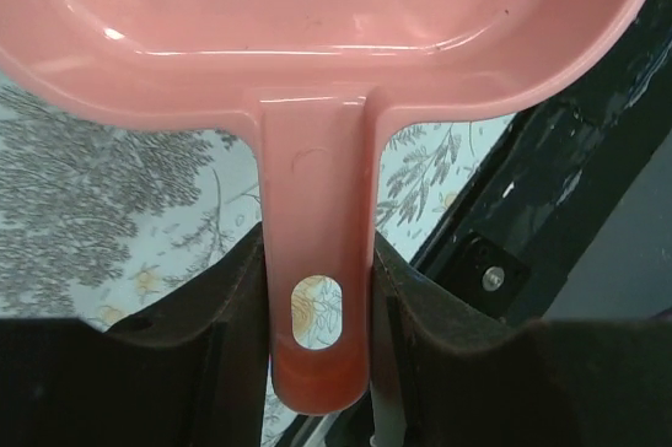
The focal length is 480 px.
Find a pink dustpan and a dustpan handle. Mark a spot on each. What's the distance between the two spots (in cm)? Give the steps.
Pink dustpan: pixel (310, 17), depth ~ 11.7 cm
Dustpan handle: pixel (317, 156), depth ~ 10.7 cm
Offset in the image plane ~ 3.4 cm
Depth offset = 11.7 - 10.7 = 1.0 cm
Distance = sqrt(offset in the image plane**2 + depth offset**2) = sqrt(3.4**2 + 1.0**2) = 3.5 cm
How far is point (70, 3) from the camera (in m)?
0.109
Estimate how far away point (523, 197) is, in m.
0.353
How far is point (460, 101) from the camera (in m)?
0.102
